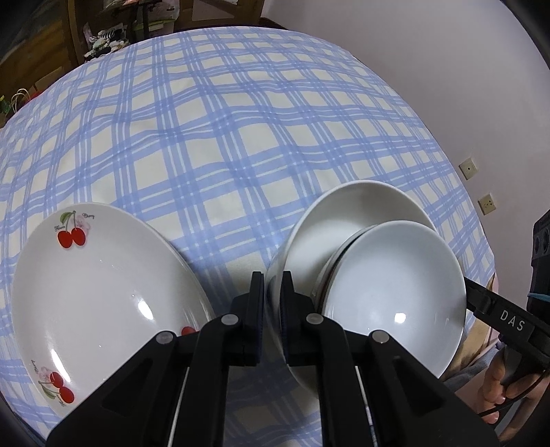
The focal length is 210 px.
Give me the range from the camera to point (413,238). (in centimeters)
Its depth is about 11.0 cm.
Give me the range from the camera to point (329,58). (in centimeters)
Its depth is about 30.4 cm.
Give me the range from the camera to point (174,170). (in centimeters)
Its depth is about 15.6 cm.
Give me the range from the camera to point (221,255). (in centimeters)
Its depth is about 14.7 cm.
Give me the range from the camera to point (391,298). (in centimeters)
Its depth is about 12.5 cm.
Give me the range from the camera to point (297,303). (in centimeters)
Its depth is about 8.9 cm.
